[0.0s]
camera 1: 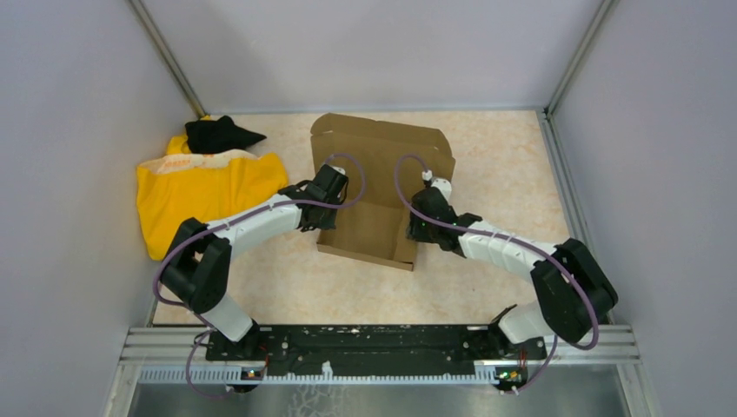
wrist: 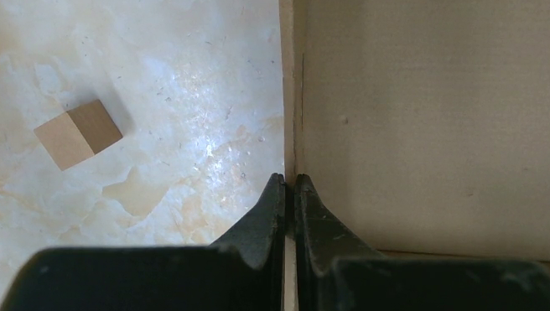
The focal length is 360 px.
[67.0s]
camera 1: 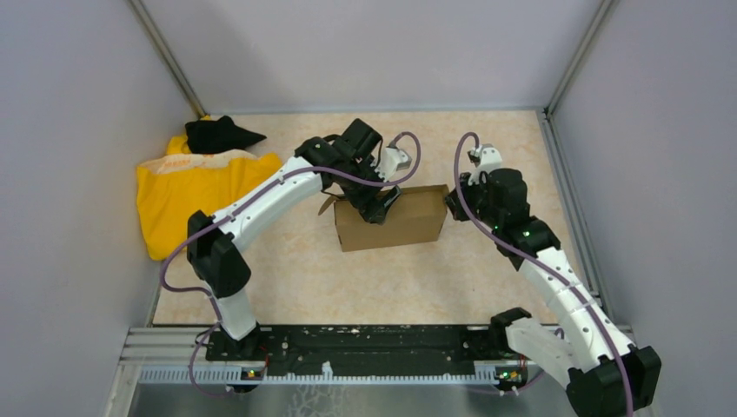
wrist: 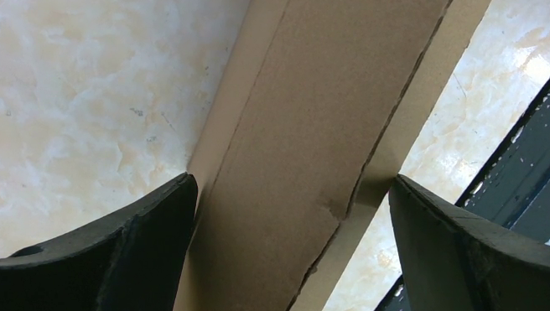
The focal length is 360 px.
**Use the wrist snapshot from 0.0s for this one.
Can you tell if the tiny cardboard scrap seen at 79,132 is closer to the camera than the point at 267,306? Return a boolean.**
false

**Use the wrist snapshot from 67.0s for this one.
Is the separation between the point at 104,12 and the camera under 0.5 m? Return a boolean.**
true

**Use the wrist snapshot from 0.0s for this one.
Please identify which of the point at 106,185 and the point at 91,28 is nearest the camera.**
the point at 91,28

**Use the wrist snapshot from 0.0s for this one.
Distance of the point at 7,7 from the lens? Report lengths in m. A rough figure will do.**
0.19 m

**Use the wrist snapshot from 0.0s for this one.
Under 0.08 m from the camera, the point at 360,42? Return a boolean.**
false

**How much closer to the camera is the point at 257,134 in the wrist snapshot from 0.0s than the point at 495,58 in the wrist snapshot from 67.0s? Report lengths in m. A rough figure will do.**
0.12 m

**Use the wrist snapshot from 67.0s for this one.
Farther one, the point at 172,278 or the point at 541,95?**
the point at 541,95

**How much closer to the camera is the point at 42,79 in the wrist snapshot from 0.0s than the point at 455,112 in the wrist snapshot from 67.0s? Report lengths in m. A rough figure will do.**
0.12 m

